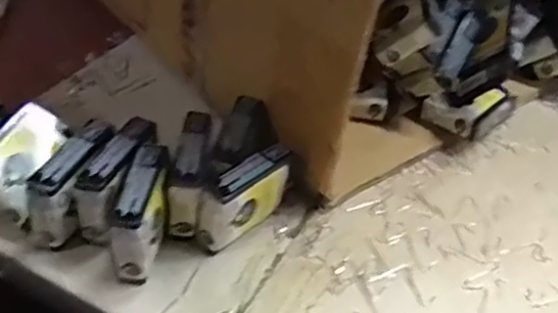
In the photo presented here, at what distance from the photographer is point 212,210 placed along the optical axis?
0.423m

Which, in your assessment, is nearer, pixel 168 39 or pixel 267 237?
pixel 267 237

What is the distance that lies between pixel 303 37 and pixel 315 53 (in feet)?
0.052

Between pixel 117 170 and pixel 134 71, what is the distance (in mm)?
192

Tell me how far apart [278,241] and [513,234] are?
17.6cm

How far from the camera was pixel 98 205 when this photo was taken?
0.415 meters

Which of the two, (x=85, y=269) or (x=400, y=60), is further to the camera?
(x=400, y=60)

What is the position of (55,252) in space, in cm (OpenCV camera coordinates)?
(-14.5, 6.2, 43.1)

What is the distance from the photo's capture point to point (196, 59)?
549 mm

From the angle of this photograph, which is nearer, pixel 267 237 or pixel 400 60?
pixel 267 237

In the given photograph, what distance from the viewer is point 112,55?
60.8cm

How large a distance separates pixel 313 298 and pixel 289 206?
83mm

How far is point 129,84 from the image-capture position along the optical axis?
581mm

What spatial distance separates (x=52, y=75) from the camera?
587 millimetres

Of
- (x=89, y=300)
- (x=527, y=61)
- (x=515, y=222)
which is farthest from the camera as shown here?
(x=527, y=61)

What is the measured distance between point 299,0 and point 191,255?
18.2cm

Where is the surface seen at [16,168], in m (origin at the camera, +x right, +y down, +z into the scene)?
(-0.173, 0.008, 0.439)

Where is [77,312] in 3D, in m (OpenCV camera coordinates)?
(-0.126, 0.097, 0.416)

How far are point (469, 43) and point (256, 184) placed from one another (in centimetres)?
23.0

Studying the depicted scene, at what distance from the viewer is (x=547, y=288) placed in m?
0.457

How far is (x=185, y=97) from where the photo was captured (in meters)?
0.576

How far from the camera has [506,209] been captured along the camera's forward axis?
514 mm

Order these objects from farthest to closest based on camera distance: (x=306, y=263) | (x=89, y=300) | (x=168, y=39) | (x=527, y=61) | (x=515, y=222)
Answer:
(x=527, y=61)
(x=168, y=39)
(x=515, y=222)
(x=306, y=263)
(x=89, y=300)
